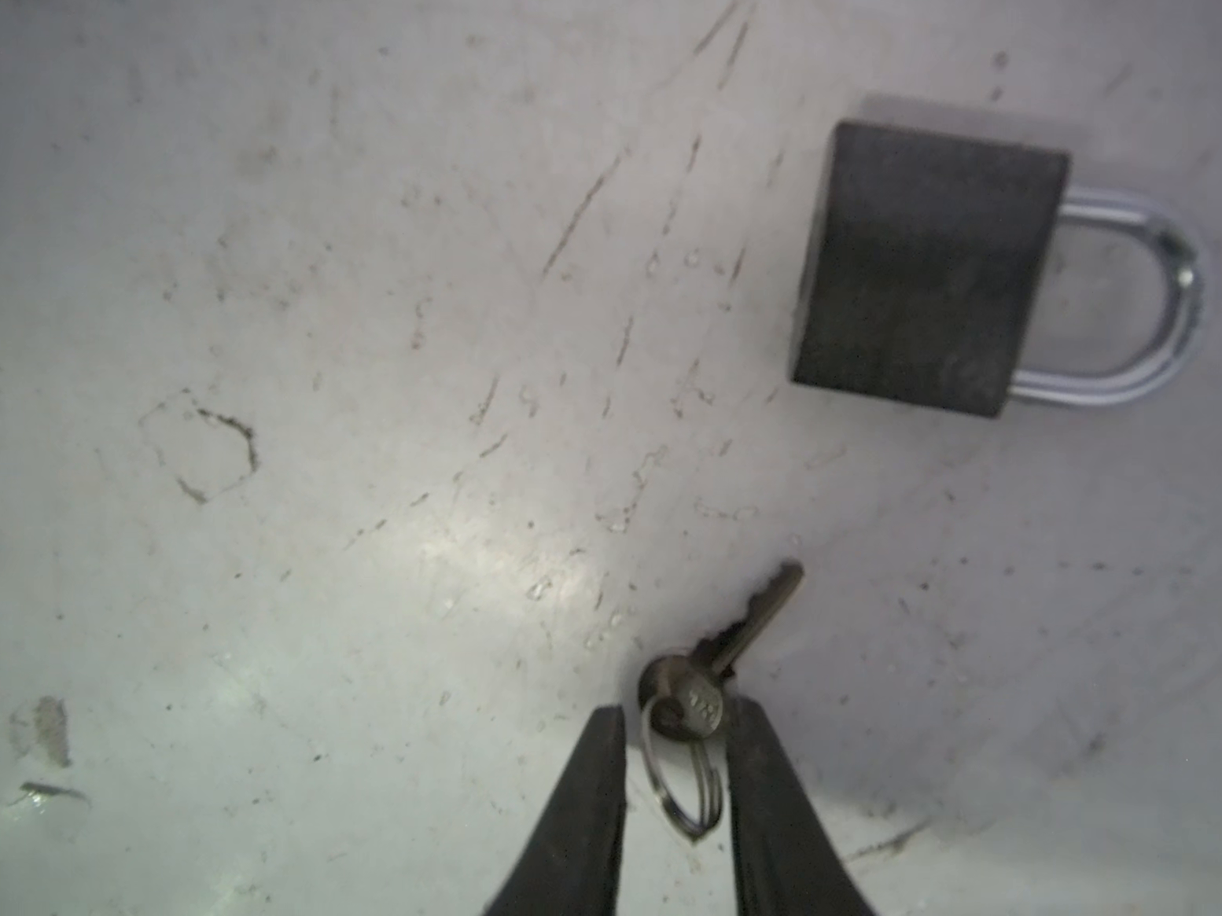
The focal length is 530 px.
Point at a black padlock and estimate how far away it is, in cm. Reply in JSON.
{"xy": [938, 216], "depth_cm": 6.6}
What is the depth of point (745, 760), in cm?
7.8
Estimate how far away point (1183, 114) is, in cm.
7.0
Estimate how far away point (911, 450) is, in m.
0.08
